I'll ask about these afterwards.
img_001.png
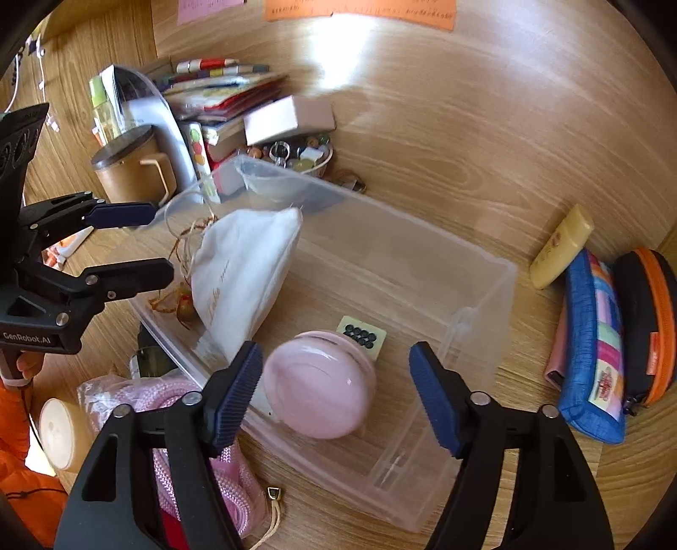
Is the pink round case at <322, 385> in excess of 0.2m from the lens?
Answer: Nope
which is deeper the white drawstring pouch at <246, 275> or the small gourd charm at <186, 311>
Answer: The small gourd charm
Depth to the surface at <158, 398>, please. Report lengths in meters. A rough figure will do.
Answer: About 0.11m
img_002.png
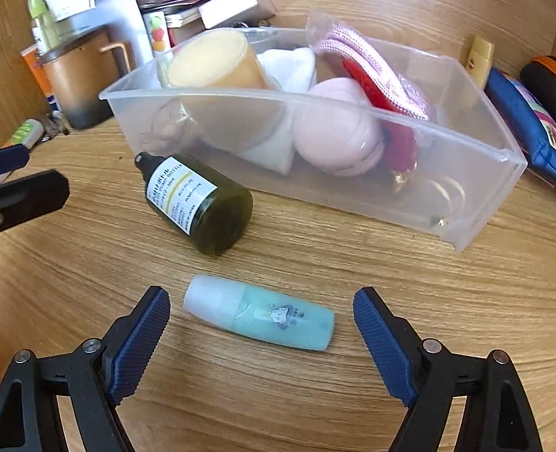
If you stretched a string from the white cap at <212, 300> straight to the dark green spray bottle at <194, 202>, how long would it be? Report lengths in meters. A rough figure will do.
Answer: About 0.05m
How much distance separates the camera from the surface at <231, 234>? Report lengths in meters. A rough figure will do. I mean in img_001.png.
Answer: About 0.18m
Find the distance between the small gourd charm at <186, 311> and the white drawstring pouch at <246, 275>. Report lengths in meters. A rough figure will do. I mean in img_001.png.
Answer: About 0.08m
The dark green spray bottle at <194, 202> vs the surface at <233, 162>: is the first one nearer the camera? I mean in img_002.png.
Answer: Yep
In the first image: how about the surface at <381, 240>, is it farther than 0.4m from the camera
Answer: Nope
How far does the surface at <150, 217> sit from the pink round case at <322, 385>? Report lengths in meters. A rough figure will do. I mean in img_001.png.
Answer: About 0.17m
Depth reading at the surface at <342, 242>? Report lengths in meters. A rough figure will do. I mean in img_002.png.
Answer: About 0.16m
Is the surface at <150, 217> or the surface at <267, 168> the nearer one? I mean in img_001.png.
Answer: The surface at <150, 217>
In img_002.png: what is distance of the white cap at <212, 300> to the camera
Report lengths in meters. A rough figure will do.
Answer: About 0.12m
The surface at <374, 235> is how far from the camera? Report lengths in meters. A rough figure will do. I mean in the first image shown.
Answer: About 0.20m
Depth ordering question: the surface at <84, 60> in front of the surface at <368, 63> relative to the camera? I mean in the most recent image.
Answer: Nope
